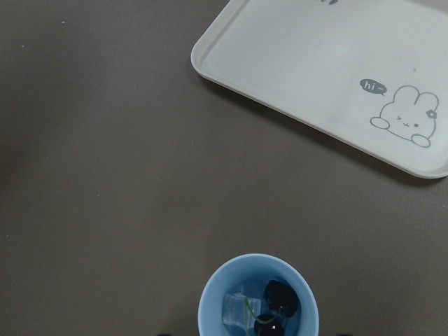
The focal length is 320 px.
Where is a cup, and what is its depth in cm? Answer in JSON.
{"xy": [257, 297], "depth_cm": 27.1}
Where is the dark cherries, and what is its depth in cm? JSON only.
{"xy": [281, 297], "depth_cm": 25.6}
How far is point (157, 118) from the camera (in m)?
0.371
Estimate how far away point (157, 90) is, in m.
0.386
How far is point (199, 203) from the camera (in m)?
0.326
